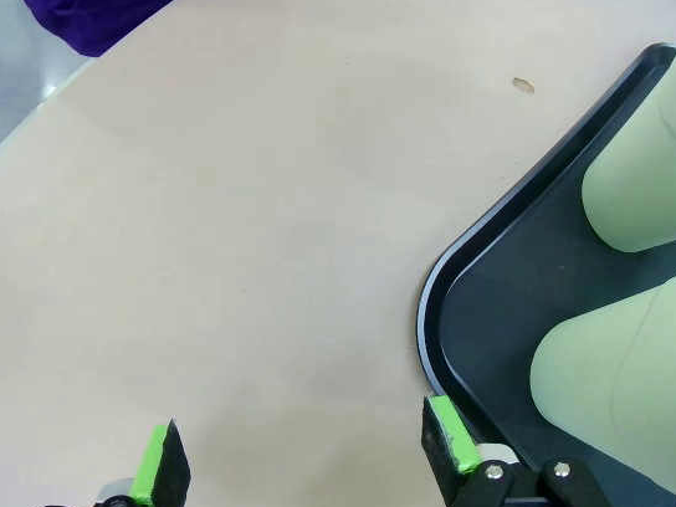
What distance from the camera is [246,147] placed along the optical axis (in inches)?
10.45

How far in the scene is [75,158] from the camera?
0.889ft

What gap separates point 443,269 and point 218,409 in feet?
0.484

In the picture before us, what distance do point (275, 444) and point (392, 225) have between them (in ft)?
0.457

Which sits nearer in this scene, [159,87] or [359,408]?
[359,408]

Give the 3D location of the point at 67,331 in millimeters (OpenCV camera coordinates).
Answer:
(-172, 50, 249)

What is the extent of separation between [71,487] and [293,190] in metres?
0.243

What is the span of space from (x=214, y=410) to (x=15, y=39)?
1.605m

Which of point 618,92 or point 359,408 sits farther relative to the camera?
point 618,92

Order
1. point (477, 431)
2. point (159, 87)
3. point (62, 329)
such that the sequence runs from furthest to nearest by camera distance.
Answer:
point (159, 87), point (62, 329), point (477, 431)

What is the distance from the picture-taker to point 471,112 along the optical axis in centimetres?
26.4

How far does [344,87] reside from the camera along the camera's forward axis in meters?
0.270

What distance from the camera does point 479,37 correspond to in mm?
274

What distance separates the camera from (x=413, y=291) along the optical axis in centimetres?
24.6

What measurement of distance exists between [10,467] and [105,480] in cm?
8.6

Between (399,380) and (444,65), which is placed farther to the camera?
(444,65)

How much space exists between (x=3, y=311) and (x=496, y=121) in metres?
0.356

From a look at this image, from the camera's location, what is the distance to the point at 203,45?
28.2 centimetres

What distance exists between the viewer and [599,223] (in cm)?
23.7

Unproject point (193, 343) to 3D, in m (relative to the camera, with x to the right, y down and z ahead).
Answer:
(-0.083, 0.052, 0.246)

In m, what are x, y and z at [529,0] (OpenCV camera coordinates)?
(0.146, -0.187, 0.279)

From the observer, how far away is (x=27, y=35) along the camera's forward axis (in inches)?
44.82

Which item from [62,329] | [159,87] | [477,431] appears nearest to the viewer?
[477,431]
